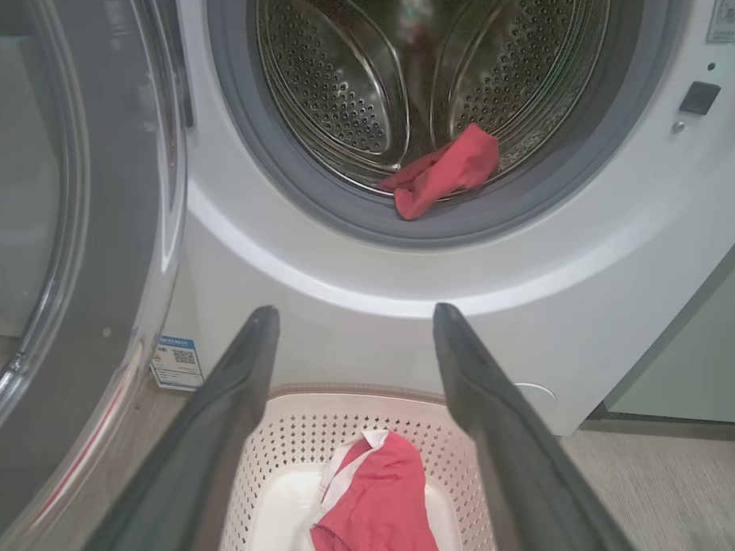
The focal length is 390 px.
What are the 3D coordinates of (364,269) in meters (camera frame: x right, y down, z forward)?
(-0.003, -0.006, 0.433)

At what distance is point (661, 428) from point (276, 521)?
66.1 cm

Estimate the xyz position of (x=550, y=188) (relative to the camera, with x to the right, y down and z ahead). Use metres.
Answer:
(0.168, -0.080, 0.361)

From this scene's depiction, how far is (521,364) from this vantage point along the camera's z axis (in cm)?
48.5

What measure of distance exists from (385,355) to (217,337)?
0.703 ft

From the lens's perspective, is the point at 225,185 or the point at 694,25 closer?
the point at 694,25

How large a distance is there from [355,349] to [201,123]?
297mm

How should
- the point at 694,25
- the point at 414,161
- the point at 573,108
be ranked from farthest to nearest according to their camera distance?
the point at 414,161
the point at 573,108
the point at 694,25

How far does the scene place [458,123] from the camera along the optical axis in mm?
412

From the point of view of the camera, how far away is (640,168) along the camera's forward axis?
1.126 ft

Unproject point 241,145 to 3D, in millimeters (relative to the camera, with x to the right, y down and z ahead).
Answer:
(-114, -117, 359)

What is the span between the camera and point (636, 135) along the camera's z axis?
329 millimetres

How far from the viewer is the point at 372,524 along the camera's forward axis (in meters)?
0.422

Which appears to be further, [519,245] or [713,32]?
[519,245]

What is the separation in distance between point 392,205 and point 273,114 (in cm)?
14.9

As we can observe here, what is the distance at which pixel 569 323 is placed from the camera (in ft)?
1.427

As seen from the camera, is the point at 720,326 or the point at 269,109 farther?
the point at 720,326

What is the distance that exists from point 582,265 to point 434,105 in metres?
0.223

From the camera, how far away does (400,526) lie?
424 mm

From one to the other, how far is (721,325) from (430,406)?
0.358 metres

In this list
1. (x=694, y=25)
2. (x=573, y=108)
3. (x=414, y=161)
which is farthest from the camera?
(x=414, y=161)

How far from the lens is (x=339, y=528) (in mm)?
427

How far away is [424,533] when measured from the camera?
0.432 meters
